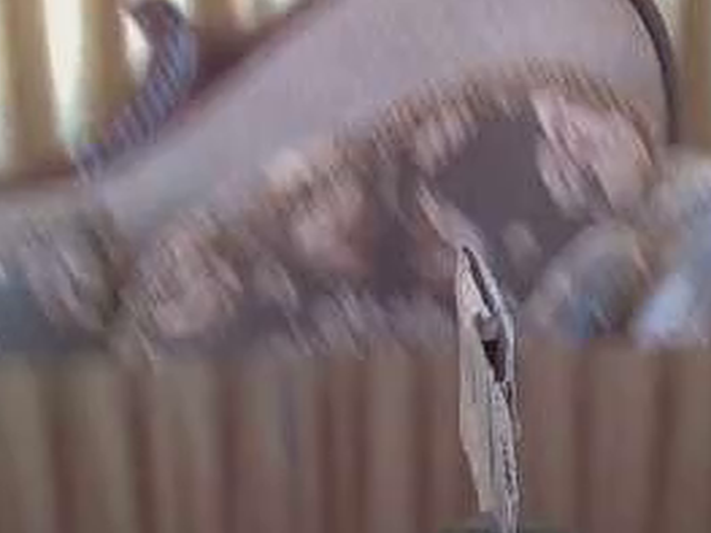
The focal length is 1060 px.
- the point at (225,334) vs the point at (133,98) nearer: The point at (225,334).
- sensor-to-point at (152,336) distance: 1.37 m.
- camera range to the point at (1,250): 1.44 m.
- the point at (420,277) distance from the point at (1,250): 0.56 m.
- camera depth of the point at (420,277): 1.38 m.
